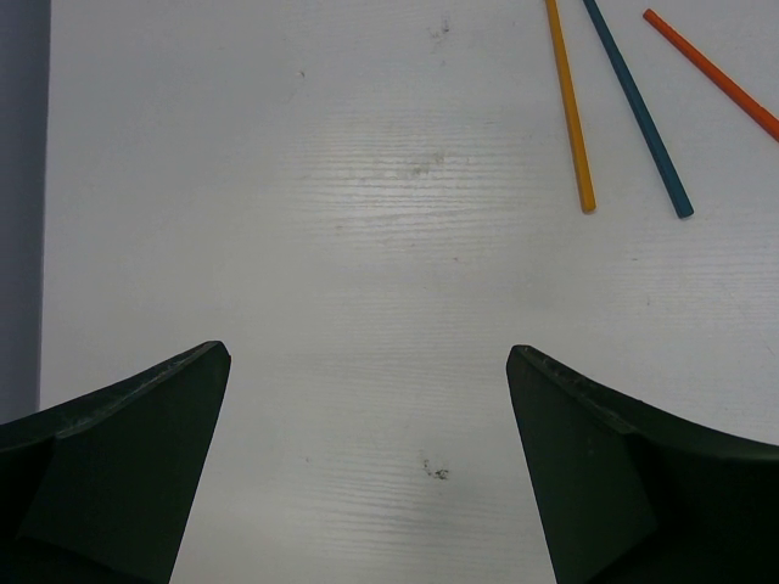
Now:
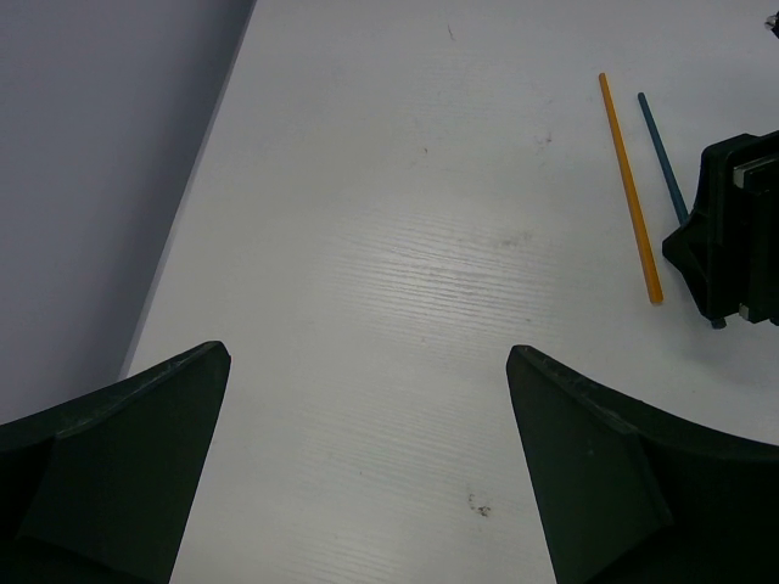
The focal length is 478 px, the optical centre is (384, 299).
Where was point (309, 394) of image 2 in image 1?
[235, 389]
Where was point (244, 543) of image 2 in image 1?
[206, 551]
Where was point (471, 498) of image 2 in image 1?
[426, 463]
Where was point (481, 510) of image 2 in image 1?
[438, 474]
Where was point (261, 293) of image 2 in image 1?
[156, 288]
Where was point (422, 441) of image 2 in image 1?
[364, 414]
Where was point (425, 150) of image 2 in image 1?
[302, 74]
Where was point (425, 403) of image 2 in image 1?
[359, 374]
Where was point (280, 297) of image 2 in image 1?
[178, 287]
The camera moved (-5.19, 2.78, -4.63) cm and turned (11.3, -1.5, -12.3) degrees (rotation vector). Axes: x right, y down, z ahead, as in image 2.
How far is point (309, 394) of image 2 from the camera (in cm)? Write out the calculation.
In image 1: (235, 389)
Lens distortion: small
Corrected for the turn = (235, 389) rotated by (-11.3, 1.5, 12.3) degrees = (214, 455)
Shift in x = 214 − 309 = -95 px
Pixels from centre = 214 − 384 = -170 px
Depth = (focal length × move right − pixels from centre × move ahead) / shift = (478 × (-5.19) − (-170) × (-4.63)) / (-95) = (-2480.82 − 787.1) / (-95) = -3267.92 / (-95) = 34.4 cm
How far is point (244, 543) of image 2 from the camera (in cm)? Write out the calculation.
In image 1: (206, 551)
Lens distortion: small
Corrected for the turn = (206, 551) rotated by (-11.3, 1.5, 12.3) degrees = (132, 632)
Shift in x = 132 − 244 = -112 px
Pixels from centre = 132 − 384 = -252 px
Depth = (focal length × move right − pixels from centre × move ahead) / shift = (478 × (-5.19) − (-252) × (-4.63)) / (-112) = (-2480.82 − 1166.76) / (-112) = -3647.58 / (-112) = 32.6 cm
